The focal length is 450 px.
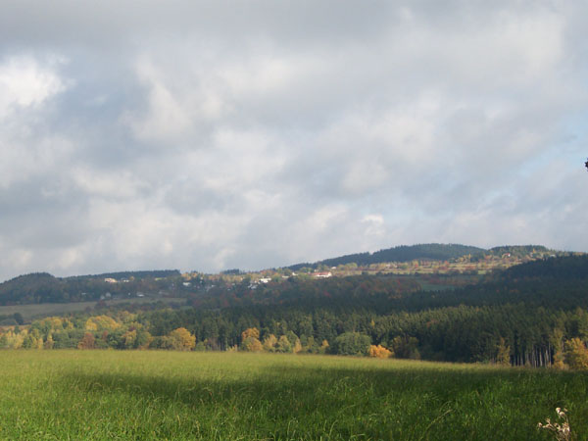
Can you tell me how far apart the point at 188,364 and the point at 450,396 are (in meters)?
27.7

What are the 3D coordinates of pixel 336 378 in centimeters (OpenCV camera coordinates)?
(171, 637, 1814)

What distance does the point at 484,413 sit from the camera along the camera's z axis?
9.99m

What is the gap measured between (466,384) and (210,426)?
335 inches

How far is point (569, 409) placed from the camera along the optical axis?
9773 mm

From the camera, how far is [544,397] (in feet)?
36.5

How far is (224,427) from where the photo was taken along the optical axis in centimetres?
883

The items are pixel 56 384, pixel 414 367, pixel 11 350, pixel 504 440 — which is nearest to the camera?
pixel 504 440

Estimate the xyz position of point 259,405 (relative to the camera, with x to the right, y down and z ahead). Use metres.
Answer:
(-0.86, 4.58, 11.18)

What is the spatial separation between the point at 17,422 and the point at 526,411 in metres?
11.4

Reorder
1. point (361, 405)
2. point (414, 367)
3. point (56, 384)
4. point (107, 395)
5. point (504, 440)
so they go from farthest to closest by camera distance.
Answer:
point (414, 367) > point (56, 384) > point (107, 395) > point (361, 405) > point (504, 440)

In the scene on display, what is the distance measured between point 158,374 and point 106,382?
21.3 feet

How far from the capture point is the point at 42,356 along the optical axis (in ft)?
142

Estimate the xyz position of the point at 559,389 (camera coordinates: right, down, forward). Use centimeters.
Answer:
(713, 454, 1212)

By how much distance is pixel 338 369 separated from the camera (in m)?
25.6

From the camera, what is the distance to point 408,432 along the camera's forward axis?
843cm

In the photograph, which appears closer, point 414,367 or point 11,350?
point 414,367

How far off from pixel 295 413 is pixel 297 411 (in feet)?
0.34

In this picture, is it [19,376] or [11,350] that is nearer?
[19,376]

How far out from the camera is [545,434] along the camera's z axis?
8.19 metres

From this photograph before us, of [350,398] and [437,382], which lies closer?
[350,398]

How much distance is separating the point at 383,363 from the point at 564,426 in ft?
123

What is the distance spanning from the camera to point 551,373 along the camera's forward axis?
17.2 metres
